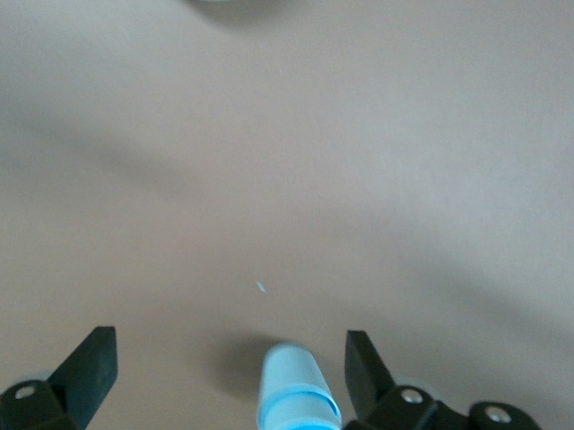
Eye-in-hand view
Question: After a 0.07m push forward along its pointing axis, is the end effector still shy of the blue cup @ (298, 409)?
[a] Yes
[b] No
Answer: [a] Yes

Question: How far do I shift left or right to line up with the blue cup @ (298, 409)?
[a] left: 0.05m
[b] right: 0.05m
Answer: [b] right: 0.05m

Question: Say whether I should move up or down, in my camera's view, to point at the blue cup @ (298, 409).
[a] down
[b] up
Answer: [a] down

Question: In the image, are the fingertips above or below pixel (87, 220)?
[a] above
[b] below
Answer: [b] below

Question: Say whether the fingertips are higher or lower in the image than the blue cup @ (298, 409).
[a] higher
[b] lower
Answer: [a] higher

